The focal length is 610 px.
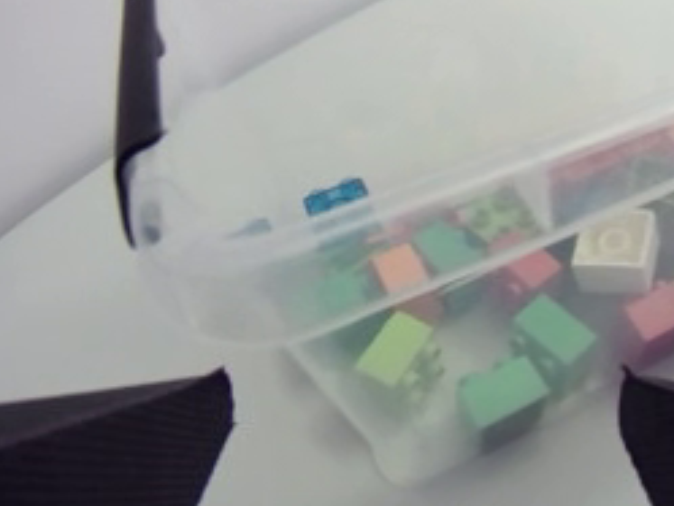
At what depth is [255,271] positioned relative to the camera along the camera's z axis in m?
0.099

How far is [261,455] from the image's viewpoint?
0.267 meters

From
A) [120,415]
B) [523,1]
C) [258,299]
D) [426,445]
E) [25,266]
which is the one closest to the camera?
[120,415]

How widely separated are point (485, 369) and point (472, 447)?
0.066 meters

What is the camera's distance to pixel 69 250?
39.3 centimetres

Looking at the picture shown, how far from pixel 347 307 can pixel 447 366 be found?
0.072 m

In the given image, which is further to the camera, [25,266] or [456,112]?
[25,266]

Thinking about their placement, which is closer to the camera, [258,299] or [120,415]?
[120,415]

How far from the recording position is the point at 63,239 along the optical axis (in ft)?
1.320

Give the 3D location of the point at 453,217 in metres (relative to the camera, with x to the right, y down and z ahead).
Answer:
(0.020, -0.006, 0.104)

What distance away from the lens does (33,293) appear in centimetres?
37.3

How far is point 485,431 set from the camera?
220mm

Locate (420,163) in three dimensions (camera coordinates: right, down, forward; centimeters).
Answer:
(3.7, -3.9, 26.7)

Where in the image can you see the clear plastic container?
(531,115)

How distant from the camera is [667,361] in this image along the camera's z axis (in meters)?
0.245

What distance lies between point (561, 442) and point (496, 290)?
0.125 meters

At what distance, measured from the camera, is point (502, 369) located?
0.183 meters

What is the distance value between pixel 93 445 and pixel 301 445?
0.210m
